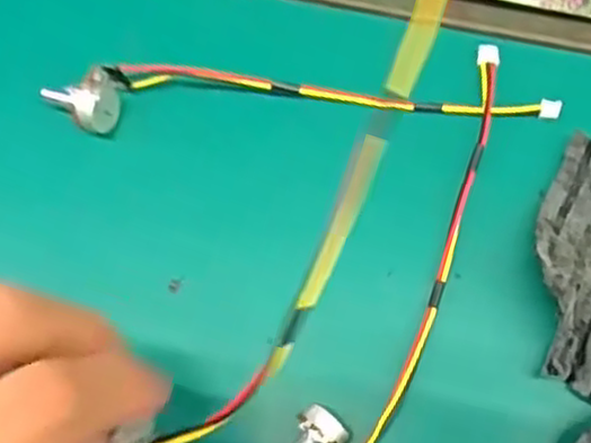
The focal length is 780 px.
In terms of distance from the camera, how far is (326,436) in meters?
0.23

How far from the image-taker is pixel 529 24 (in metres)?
0.29

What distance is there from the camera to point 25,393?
158mm

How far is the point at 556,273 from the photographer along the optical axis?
231mm

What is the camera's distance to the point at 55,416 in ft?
0.52

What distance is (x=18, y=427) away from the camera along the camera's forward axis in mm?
154

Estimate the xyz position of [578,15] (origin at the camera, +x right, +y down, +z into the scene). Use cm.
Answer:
(10.3, -7.5, 28.1)

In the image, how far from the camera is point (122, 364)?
0.600 feet

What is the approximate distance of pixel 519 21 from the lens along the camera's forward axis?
28.9 centimetres

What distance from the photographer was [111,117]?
0.949 feet
